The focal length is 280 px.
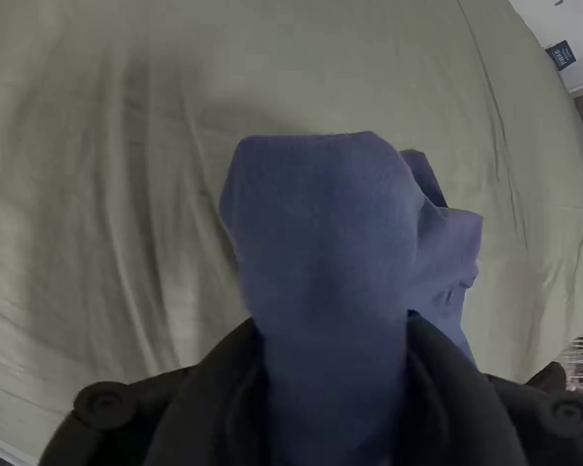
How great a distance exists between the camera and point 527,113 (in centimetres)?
36.0

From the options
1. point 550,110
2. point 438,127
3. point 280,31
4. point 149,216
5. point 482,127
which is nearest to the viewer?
point 149,216

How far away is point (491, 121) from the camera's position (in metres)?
0.276

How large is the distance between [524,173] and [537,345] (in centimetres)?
30.1

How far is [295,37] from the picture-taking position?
0.544 feet

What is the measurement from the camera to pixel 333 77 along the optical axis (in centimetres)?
17.8

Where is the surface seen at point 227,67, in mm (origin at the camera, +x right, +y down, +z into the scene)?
(-43, -97, 147)

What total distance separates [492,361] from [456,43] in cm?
41.2

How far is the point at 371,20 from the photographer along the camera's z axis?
0.647 feet

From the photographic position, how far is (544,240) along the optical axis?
342 millimetres

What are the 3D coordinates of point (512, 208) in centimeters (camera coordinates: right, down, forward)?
(28.4, -2.1, 28.5)

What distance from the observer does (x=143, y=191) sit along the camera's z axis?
131mm

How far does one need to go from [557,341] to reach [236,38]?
2.515 feet

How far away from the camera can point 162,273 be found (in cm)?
13.4

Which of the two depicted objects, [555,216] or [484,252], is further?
[555,216]

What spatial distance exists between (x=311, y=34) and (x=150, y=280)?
0.193 metres

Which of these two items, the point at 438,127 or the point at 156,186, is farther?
the point at 438,127
